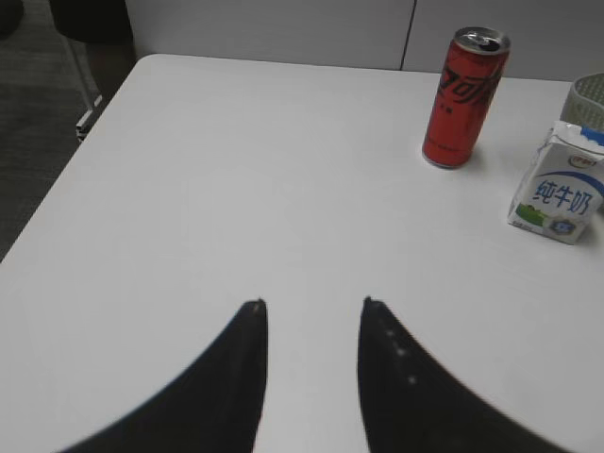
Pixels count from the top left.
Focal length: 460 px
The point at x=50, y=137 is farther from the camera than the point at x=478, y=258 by 54.0 inches.
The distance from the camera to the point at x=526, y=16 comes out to 25.3 inches.
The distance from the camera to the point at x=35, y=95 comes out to 80.2 inches.
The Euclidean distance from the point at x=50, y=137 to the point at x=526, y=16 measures 69.0 inches.
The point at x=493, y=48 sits 17.9 inches from the camera.
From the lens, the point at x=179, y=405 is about 2.9 inches away.
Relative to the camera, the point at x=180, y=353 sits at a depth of 14.6 inches.
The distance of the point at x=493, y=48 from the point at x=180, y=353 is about 15.8 inches.
